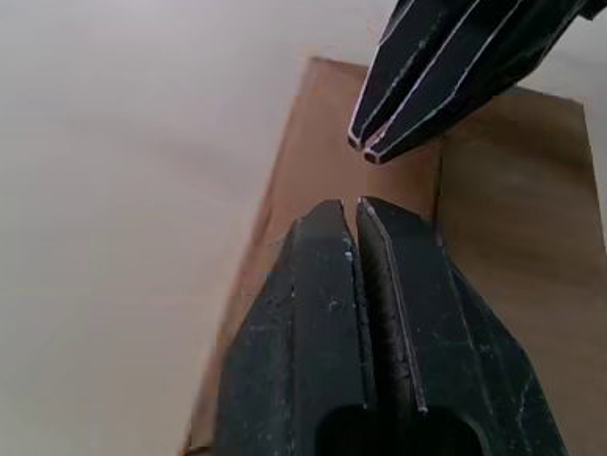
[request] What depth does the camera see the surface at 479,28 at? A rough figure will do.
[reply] 11cm
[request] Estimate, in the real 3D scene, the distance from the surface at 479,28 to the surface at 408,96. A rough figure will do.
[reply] 2cm
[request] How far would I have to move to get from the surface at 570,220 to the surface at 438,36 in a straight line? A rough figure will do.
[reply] 5cm
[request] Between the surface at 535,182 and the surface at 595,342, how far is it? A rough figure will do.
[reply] 3cm
